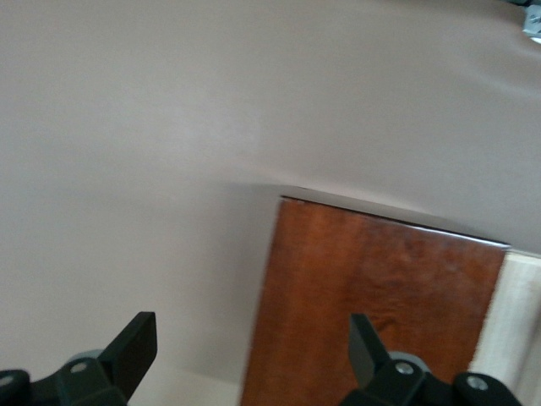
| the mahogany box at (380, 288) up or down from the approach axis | down |
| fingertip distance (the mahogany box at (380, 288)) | 25.4 cm |
